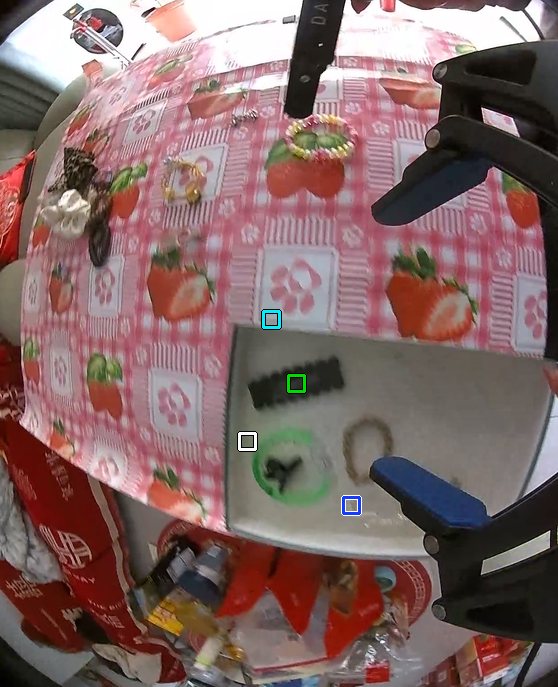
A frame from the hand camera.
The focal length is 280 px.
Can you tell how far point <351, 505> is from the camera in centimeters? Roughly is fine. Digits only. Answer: 23
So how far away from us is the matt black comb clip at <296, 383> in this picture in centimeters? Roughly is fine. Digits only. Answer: 23
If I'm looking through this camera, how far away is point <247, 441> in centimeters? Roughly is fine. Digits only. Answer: 25
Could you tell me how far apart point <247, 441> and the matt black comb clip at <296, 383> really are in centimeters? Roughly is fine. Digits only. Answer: 8
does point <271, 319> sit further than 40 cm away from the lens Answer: No
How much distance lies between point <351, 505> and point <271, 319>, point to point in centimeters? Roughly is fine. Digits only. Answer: 20
